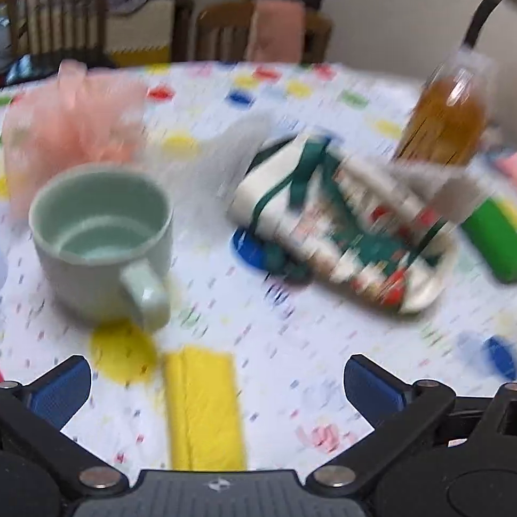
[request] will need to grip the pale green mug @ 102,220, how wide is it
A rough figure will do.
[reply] Probably around 3 in.
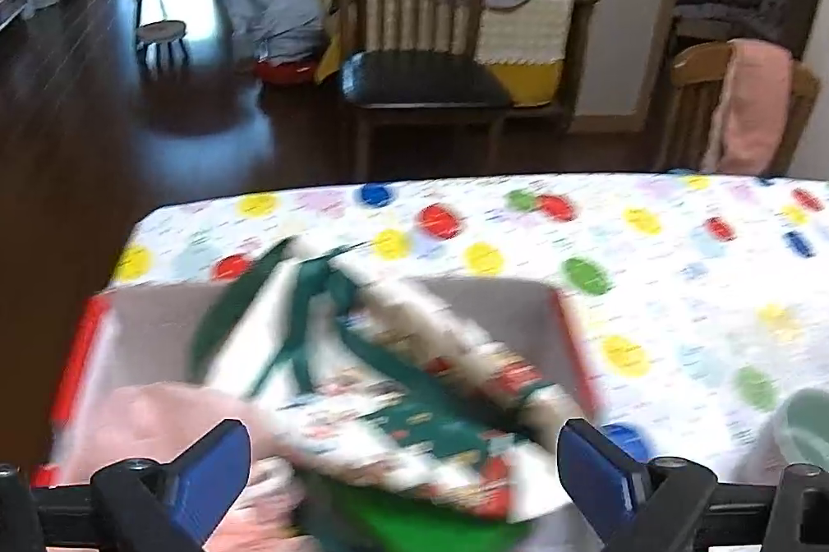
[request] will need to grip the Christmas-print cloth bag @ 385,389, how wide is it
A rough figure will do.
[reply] Probably around 4 in.
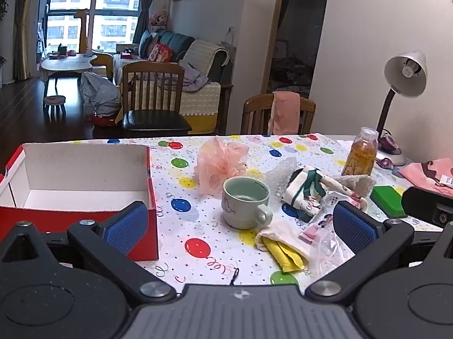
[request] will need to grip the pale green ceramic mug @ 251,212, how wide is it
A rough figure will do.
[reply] Probably around 3 in.
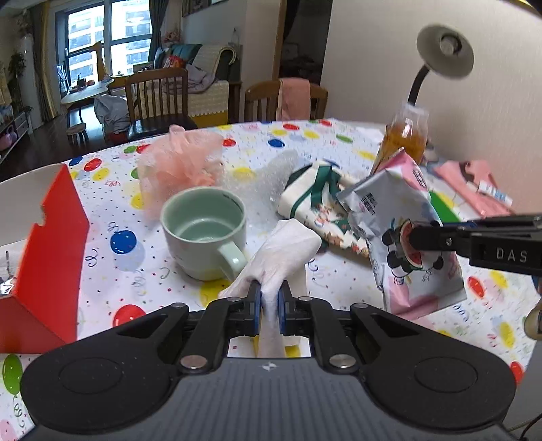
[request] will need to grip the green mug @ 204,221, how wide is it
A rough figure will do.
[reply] Probably around 3 in.
